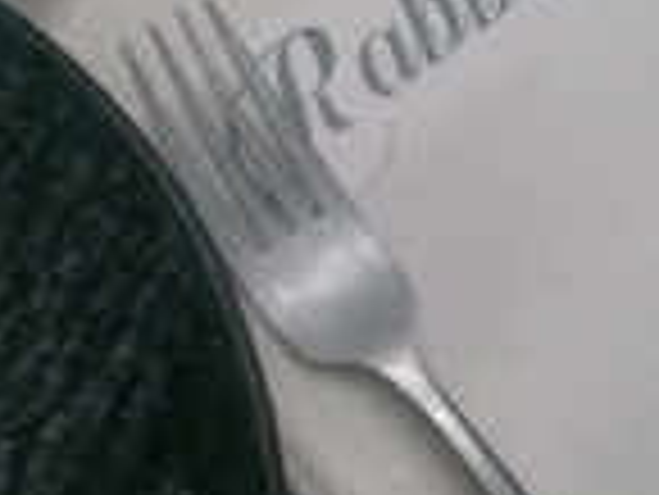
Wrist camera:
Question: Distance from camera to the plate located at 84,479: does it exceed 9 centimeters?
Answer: yes

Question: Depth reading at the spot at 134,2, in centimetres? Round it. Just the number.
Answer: 18

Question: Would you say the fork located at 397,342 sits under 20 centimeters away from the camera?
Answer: yes

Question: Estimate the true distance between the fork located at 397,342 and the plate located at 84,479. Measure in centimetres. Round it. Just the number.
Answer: 5

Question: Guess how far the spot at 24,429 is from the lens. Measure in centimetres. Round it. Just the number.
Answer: 14

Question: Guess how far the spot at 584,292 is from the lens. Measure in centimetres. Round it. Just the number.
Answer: 17

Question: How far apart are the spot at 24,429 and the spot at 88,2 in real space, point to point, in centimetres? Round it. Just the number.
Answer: 8

